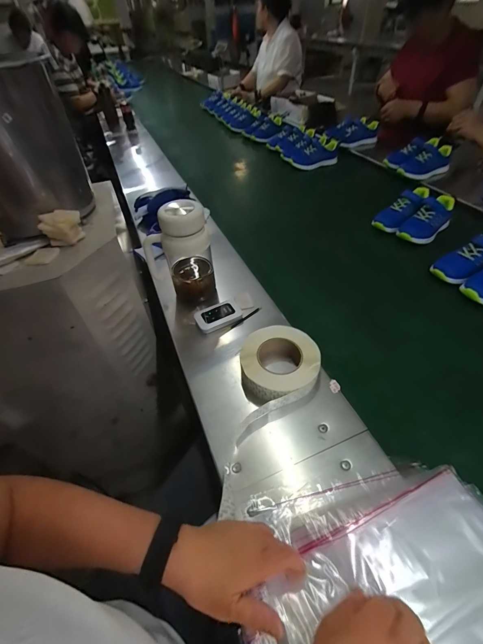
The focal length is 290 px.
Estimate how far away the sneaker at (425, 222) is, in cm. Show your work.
Edge pixels: (452, 197), (408, 241)
True size parallel to the image plane ≈ 18.4 cm
Apparent size = √((452 − 408)² + (241 − 197)²) = 62 px
Distance from the camera = focal length × true size / apparent size = 290 × 18.4 / 62 = 86.1 cm
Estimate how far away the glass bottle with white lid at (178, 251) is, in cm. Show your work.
Edge pixels: (175, 200), (192, 306)
True size parallel to the image plane ≈ 23.6 cm
Apparent size = √((192 − 175)² + (306 − 200)²) = 107 px
Distance from the camera = focal length × true size / apparent size = 290 × 23.6 / 107 = 64.0 cm
